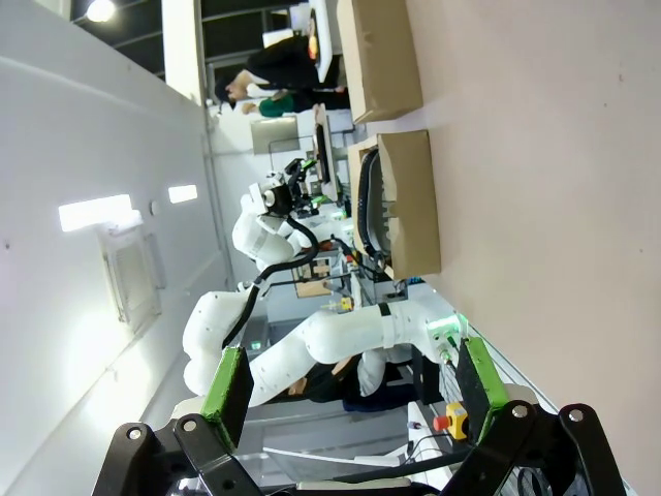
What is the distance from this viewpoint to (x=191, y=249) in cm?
436.1

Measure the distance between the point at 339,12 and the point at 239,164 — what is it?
531.8 centimetres

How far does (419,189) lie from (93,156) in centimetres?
271.0

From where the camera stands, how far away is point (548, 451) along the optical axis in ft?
0.30

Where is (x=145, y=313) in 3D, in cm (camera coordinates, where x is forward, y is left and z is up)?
(289.4, 157.0, -49.5)

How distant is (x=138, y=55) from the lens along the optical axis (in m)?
4.72

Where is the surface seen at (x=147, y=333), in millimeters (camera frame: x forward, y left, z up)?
(2891, 1559, -663)

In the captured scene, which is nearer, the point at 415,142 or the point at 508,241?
the point at 508,241

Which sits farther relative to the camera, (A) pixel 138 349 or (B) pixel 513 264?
(A) pixel 138 349

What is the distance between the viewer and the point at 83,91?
219.4 centimetres

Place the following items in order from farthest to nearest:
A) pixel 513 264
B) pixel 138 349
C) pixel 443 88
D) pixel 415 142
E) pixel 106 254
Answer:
pixel 138 349
pixel 106 254
pixel 415 142
pixel 443 88
pixel 513 264

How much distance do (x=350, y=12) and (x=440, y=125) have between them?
24.9cm

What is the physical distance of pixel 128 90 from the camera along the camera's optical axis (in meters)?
2.98

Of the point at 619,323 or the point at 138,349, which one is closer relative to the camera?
the point at 619,323

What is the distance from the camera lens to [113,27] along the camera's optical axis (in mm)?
4333

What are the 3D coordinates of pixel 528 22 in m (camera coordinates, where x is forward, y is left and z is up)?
(0.258, -0.176, 0.208)

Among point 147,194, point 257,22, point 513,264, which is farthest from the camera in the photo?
point 257,22

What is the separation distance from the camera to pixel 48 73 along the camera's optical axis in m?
1.73

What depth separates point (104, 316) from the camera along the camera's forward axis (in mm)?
2290

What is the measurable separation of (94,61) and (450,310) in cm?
312.8

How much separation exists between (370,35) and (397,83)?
0.09 metres

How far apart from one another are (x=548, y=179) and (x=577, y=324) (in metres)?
0.13

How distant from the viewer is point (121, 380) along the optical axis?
91.41 inches
